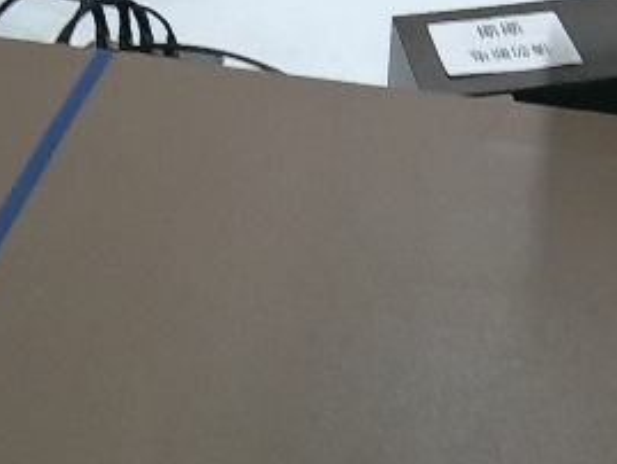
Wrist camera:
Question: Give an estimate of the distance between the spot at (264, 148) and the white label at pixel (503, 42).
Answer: 0.175 m

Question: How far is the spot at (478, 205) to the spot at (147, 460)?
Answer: 0.188 m

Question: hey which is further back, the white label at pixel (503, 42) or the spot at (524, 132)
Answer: the white label at pixel (503, 42)

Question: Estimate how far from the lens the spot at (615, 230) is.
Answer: 0.474 m

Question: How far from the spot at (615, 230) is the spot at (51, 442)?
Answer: 0.257 m

